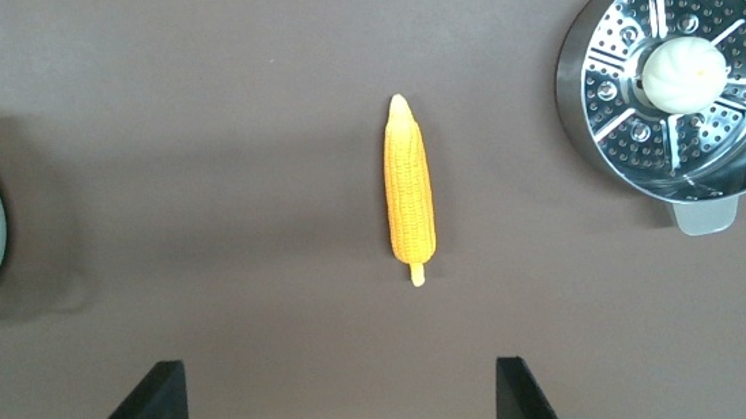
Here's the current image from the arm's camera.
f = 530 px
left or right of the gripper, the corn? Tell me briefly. I'd say right.
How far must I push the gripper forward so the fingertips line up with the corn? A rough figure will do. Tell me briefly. Looks like 392 millimetres.
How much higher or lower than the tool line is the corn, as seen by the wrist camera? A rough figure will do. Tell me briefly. Nudge it 20 millimetres up.
